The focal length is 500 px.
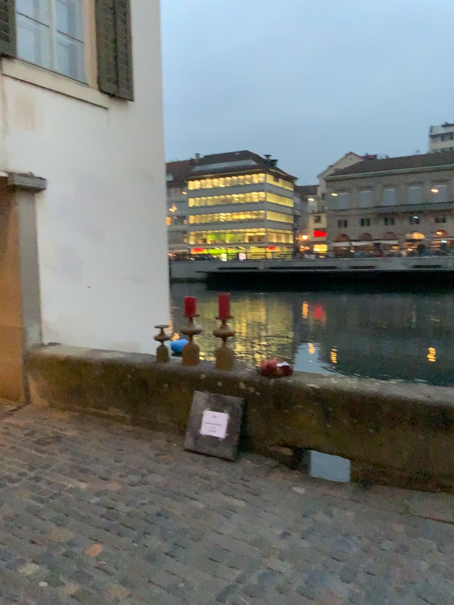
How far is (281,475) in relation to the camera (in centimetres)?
344

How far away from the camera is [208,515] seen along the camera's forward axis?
283cm

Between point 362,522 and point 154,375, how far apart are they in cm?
210

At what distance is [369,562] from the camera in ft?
7.73

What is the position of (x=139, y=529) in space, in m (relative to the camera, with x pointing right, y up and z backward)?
(-0.46, -1.24, -2.66)

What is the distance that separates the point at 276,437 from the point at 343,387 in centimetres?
63

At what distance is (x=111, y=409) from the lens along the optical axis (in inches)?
176

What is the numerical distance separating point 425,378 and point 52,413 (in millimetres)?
3259

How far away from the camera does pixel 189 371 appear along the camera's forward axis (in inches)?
163

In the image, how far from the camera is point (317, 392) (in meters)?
3.51

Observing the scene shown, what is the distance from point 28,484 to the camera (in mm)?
3197

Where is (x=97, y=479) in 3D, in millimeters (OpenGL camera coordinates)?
(-847, -1207, -3283)

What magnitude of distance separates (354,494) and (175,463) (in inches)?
49.8

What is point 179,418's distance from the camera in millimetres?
4105

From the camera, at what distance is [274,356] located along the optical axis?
3.93 meters

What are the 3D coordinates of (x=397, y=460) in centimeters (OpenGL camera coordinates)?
(111, -107, -325)

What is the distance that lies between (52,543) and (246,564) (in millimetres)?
980
